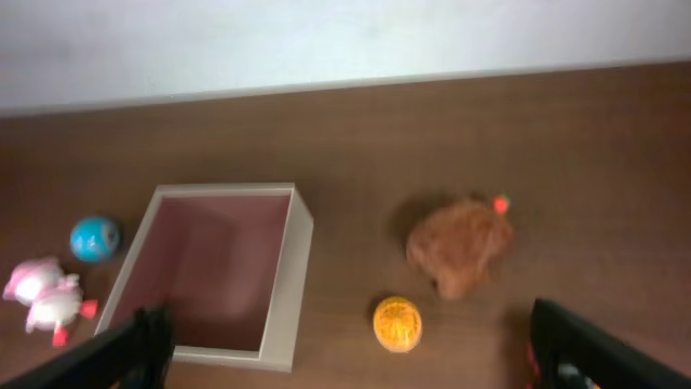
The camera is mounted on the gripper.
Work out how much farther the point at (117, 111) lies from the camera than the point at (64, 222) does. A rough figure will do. 15 cm
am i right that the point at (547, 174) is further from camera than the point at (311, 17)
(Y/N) N
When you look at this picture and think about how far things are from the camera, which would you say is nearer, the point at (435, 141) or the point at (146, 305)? The point at (146, 305)
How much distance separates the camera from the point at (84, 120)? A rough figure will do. 75 cm
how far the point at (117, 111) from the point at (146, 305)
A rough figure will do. 50 cm
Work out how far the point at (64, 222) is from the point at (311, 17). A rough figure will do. 54 cm
